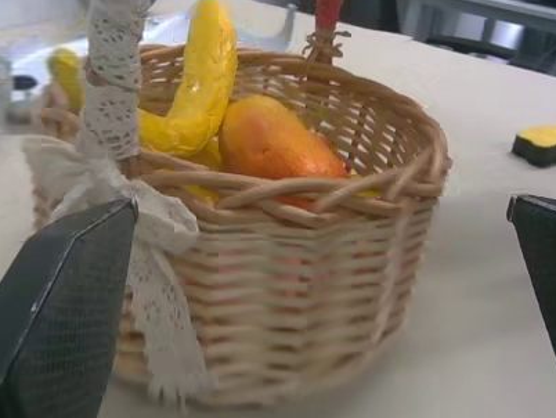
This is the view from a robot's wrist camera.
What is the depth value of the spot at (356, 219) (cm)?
18.1 cm.
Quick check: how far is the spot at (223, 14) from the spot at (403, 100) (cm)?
10.7 cm.
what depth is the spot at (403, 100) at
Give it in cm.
27.2 cm.
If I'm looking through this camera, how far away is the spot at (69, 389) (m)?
0.069 m.
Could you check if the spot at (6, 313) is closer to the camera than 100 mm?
Yep.
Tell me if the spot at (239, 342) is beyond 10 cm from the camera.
Yep.
